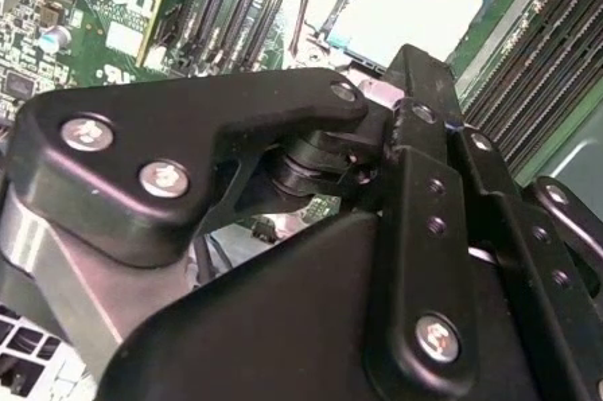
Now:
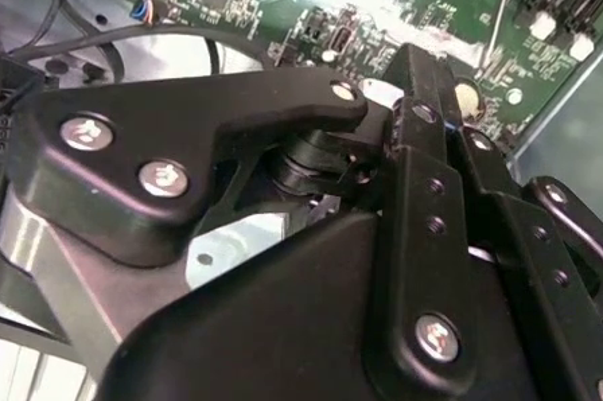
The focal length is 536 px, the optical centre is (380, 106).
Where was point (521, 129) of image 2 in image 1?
hidden
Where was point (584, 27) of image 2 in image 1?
hidden
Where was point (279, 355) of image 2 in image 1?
on the gripper
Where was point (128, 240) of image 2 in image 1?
on the gripper
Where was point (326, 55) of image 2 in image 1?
hidden
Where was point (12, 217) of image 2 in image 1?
on the gripper
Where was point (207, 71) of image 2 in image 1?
hidden
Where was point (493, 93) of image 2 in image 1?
hidden
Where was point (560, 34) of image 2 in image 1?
hidden
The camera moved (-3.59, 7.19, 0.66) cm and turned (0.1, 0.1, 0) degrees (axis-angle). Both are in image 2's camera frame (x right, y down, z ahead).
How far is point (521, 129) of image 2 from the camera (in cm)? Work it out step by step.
Same point in image 1: hidden, so can't triangulate
Depth by eye ≈ 27.4 cm
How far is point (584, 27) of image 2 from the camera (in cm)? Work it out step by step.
Same point in image 1: hidden, so can't triangulate
Depth by eye ≈ 23.2 cm
